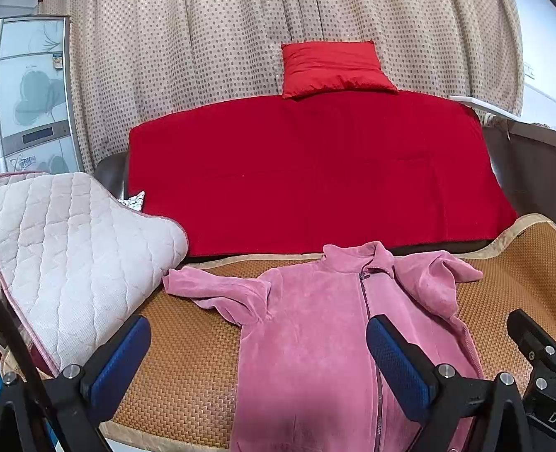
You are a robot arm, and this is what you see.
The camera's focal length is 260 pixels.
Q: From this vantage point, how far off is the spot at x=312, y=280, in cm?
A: 63.4 cm
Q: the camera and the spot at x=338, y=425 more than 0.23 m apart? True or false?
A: True
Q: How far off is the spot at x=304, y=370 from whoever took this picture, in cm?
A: 39.8 cm
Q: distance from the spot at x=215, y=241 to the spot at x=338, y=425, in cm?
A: 70.1 cm
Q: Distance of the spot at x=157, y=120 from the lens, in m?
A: 1.004 m
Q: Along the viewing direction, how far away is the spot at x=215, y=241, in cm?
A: 86.8 cm
